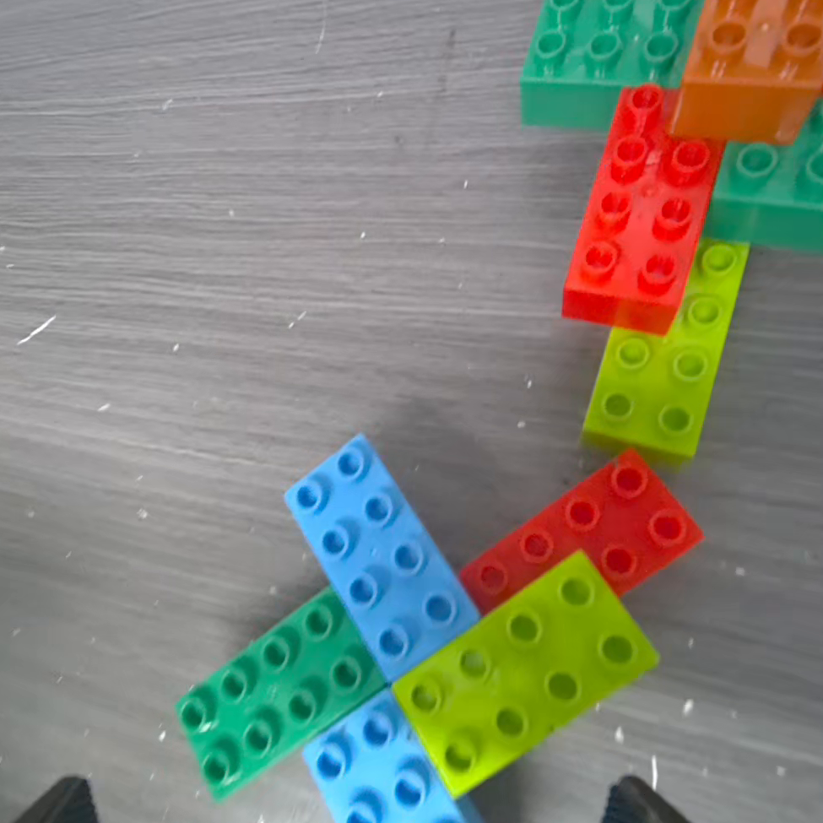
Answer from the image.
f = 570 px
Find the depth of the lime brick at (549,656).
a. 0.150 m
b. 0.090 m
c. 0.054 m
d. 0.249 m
a
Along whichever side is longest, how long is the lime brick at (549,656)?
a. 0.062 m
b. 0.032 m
a
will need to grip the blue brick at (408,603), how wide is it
0.031 m
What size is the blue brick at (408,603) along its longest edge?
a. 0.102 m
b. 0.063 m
b
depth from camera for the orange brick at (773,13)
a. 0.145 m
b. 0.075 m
a
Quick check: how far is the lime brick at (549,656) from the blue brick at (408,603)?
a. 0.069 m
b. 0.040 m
b
